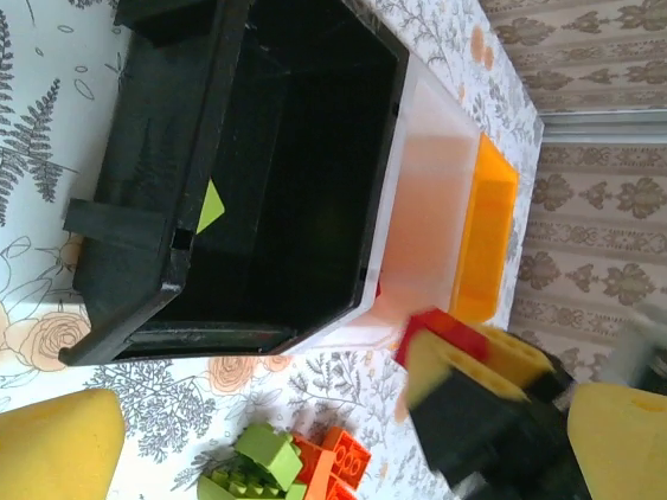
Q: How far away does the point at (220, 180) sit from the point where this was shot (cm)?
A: About 25.2 cm
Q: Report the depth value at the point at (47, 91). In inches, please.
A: About 7.1 in
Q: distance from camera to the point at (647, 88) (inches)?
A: About 25.4 in
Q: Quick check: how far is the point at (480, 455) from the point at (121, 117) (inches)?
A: About 8.8 in
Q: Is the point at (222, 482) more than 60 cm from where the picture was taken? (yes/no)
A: No
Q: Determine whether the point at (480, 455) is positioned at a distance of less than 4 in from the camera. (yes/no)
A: No
